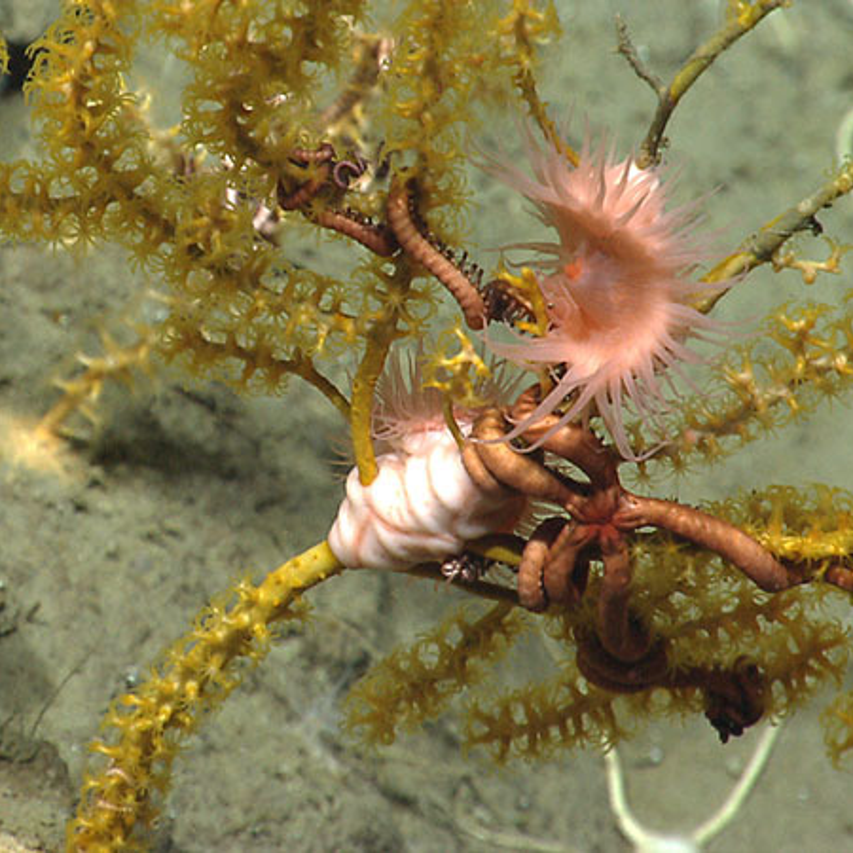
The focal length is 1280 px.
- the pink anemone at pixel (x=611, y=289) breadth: 4.4 centimeters
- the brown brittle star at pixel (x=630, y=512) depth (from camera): 25.5 centimeters
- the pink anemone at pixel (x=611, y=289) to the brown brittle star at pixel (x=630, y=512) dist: 4.6 centimeters
